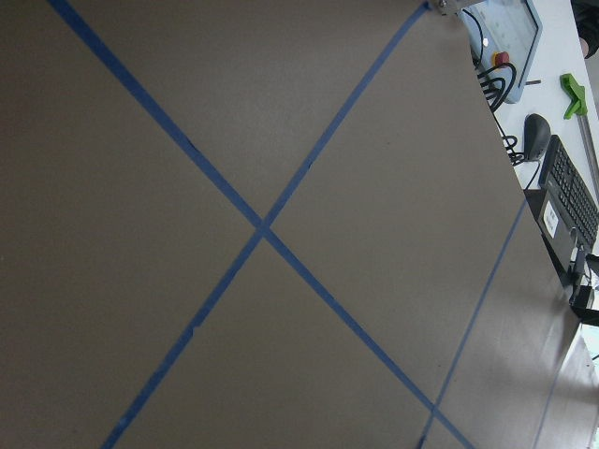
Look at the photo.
- point (148, 264) distance from lens: 0.326 m.
- camera depth of point (507, 418): 0.760 m.
- point (199, 427) camera distance: 0.362 m.
- camera range to point (338, 211): 0.453 m.
- camera range to point (155, 393): 0.335 m.
- nearest to cam (point (25, 121)|point (399, 332)): Point (25, 121).
